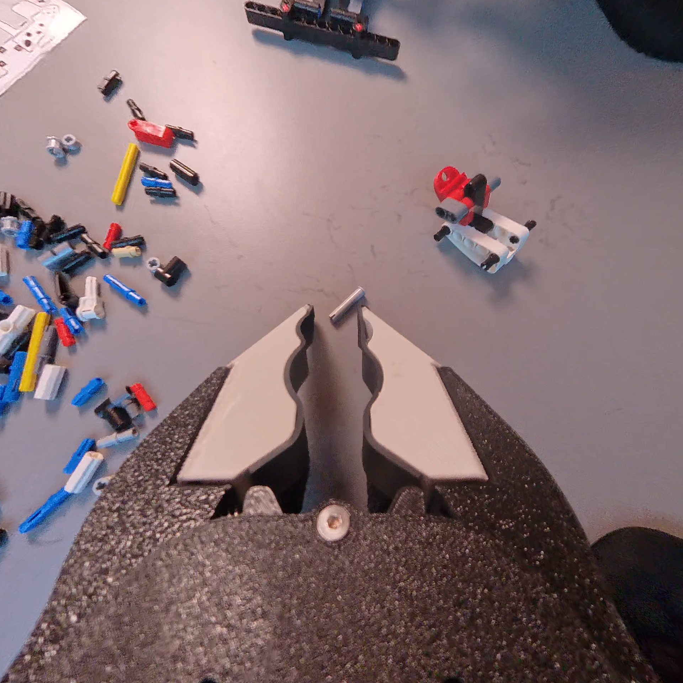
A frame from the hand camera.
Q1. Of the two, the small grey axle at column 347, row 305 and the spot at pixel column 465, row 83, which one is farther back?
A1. The spot at pixel column 465, row 83

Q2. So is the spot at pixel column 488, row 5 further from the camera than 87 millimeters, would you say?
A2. Yes

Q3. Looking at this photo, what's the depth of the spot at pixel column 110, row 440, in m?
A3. 0.14 meters

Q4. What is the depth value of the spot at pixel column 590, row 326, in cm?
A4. 17 centimeters

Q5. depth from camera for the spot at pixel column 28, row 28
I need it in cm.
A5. 18 centimeters

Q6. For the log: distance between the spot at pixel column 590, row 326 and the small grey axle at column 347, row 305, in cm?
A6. 14 centimeters

